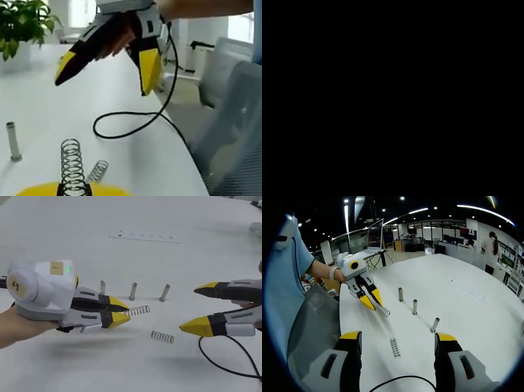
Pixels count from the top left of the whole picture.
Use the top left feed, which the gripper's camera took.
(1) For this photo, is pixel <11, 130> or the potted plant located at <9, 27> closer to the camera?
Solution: pixel <11, 130>
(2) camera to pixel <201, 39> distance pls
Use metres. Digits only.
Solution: 4.478
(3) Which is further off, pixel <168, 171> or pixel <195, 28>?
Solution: pixel <195, 28>
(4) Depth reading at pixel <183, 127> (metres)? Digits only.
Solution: 0.965
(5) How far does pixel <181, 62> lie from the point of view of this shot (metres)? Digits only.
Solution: 4.737
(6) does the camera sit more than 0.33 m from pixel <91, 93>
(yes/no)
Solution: Yes
